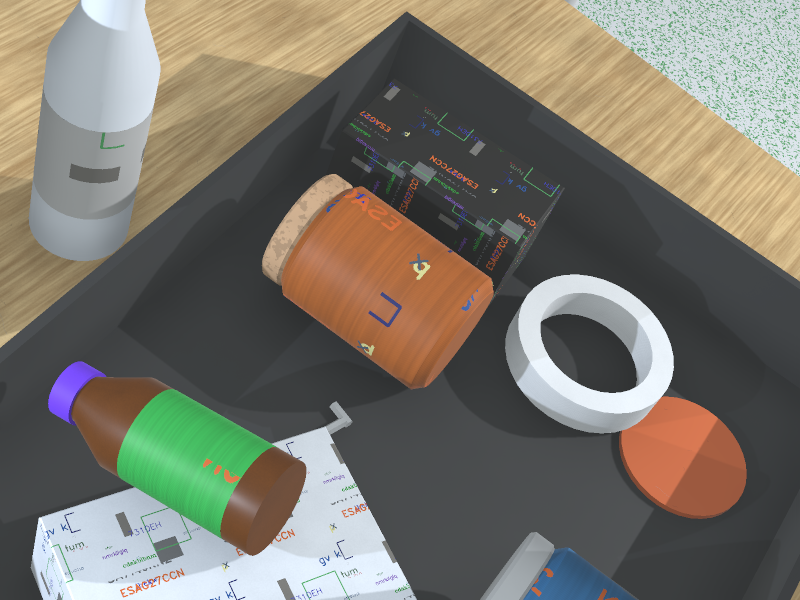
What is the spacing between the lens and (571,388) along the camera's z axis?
82.2cm

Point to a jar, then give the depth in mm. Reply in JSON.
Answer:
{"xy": [376, 279], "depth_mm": 770}

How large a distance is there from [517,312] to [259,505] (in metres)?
0.282

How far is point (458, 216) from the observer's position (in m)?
0.824

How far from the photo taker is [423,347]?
76.7 centimetres

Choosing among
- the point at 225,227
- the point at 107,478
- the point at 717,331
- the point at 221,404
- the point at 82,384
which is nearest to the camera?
the point at 82,384

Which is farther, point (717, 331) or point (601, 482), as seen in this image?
point (717, 331)

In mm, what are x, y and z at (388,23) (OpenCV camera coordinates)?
(-9, -209, 1020)

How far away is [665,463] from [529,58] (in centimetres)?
35.9

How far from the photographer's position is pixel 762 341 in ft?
2.980

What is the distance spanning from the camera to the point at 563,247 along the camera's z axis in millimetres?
929

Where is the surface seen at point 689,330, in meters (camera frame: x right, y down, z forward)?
(0.197, 0.021, 0.917)

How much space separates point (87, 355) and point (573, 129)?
13.78 inches

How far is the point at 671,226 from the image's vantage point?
35.16 inches

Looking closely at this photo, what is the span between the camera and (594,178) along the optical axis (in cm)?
90.5

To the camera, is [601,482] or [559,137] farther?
[559,137]

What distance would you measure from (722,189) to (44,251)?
1.655 feet

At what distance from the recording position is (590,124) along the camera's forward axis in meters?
1.018
